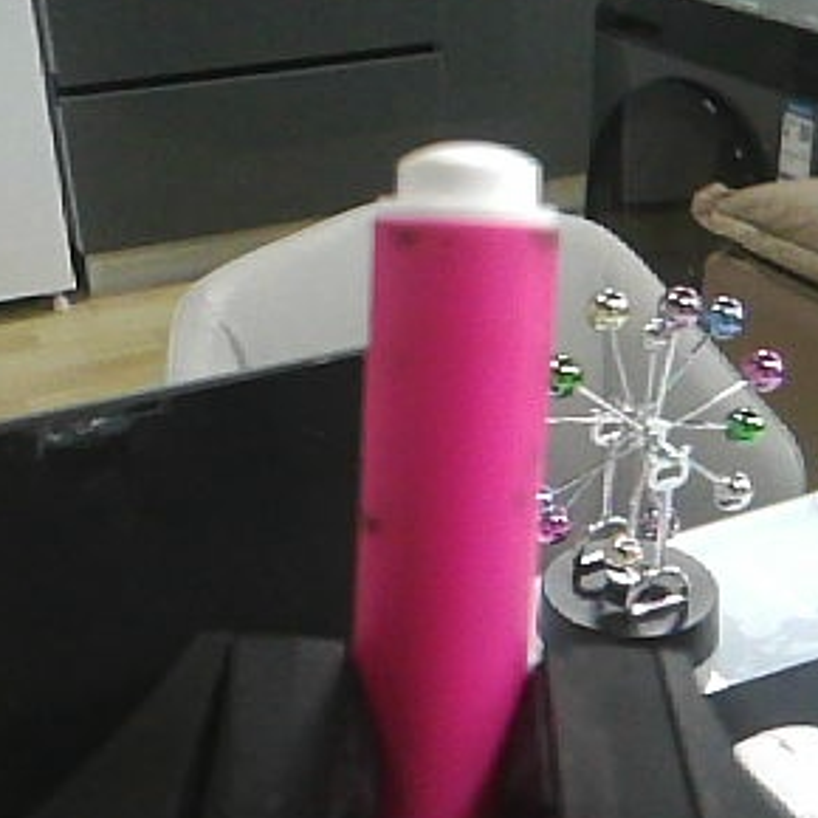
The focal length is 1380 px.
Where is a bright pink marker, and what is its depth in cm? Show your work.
Location: (466, 238)
Edges: (356, 655), (525, 666)
Apparent size = √((525 − 356)² + (666 − 655)²) = 169 px
Real size ≈ 1.3 cm
Distance = focal length × real size ÷ apparent size = 1380 × 1.3 ÷ 169 = 10.6 cm
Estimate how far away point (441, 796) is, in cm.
10.8
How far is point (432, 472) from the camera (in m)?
0.102
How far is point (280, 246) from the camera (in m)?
1.004
